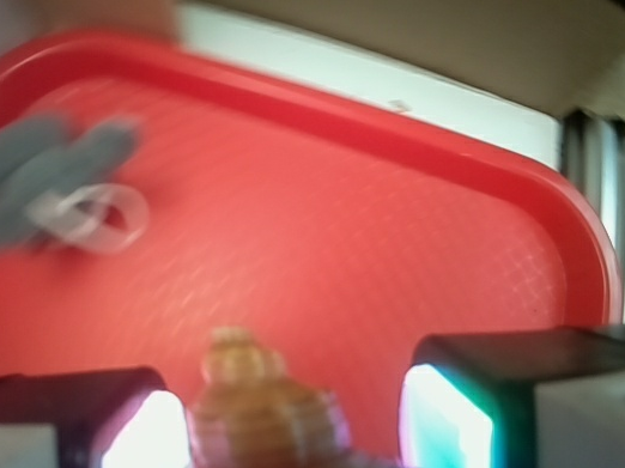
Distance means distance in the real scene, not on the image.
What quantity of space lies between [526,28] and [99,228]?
0.689ft

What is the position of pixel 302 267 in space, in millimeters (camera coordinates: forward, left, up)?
(169, 4, -14)

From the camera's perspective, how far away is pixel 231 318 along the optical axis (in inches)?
6.25

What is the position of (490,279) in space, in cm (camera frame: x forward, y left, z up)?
(18.3, -8.2, -2.1)

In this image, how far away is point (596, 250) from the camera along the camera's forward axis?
181 mm

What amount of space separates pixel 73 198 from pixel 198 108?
0.074m

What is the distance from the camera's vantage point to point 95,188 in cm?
13.1

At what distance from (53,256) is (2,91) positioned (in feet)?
0.242

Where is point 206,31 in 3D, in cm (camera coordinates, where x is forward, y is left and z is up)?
(19.3, 5.3, 10.2)

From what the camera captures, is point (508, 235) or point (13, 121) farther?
point (508, 235)

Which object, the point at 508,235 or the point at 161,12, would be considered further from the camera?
the point at 508,235

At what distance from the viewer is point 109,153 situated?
12.7cm

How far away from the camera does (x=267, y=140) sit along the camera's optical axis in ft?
0.590

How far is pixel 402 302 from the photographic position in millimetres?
173

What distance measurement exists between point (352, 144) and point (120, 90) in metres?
0.109

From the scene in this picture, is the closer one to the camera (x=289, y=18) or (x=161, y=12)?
(x=161, y=12)

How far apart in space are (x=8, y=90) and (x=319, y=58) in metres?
0.144

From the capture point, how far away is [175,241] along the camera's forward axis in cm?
16.1

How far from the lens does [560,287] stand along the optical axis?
189 mm

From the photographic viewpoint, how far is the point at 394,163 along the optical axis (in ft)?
0.618

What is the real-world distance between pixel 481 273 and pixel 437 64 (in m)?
0.113
